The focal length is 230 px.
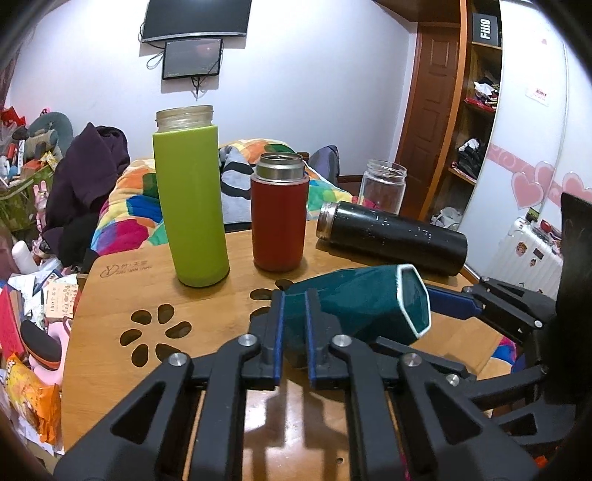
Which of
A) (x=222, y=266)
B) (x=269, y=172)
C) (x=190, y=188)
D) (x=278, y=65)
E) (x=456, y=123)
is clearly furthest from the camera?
(x=278, y=65)

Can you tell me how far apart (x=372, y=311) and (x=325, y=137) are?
6.816ft

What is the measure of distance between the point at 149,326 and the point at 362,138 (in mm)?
2369

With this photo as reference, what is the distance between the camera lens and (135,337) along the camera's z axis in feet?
0.542

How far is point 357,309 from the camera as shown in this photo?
4.45 inches

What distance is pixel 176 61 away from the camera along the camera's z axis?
1.007 meters

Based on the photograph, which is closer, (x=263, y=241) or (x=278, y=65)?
(x=263, y=241)

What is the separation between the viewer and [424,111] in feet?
5.948

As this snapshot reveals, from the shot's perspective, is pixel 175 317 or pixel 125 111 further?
pixel 125 111

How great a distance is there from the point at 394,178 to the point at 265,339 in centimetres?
29.3

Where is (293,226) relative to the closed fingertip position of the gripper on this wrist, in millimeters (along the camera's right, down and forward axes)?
(-2, -48, 110)

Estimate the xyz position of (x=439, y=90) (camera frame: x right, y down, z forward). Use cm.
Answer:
(141.7, -146.8, 155.6)

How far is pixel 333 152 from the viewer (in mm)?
1824

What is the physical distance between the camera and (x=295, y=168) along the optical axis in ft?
0.702

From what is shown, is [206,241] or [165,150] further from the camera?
[206,241]

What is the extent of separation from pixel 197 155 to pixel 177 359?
0.159 metres

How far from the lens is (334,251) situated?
0.312 meters

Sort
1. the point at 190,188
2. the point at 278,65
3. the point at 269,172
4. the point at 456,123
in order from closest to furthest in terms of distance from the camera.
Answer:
the point at 190,188 < the point at 269,172 < the point at 456,123 < the point at 278,65

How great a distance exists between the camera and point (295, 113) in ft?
5.511

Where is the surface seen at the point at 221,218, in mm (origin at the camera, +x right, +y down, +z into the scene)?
(-78, -21, 228)

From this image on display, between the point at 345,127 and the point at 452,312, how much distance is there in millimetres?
2165

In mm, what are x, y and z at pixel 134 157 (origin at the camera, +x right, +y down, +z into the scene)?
(-1210, -615, 1306)

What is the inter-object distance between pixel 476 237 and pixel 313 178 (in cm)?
115.9

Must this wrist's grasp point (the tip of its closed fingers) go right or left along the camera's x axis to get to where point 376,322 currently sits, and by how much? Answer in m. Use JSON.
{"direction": "right", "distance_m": 0.041}

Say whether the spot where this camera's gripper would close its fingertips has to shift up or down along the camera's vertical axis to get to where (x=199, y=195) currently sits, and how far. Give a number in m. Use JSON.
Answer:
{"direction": "up", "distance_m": 0.074}

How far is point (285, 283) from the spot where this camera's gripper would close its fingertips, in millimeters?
123

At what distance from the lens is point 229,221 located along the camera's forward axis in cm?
44.0
